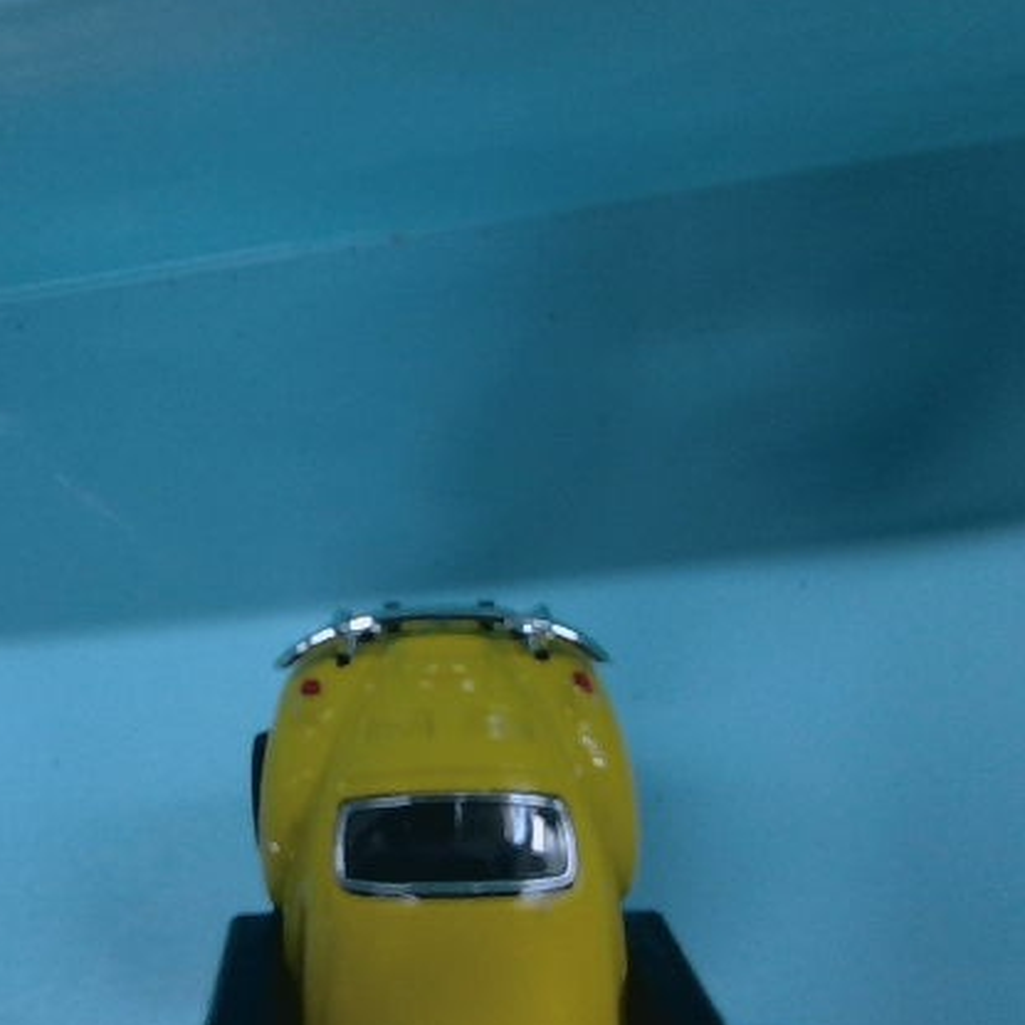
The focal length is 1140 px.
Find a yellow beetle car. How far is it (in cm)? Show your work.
Position in the image: (440, 776)
Edges: (267, 880), (631, 880)
Span in pixels = 631 - 267 = 364 px
Physical span: about 4.5 cm
Distance from the camera = focal length * physical span / span in pixels = 1140 * 4.5 / 364 = 14.1 cm
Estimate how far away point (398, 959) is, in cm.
12.7
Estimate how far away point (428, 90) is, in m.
0.13
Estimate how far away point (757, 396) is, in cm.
18.6
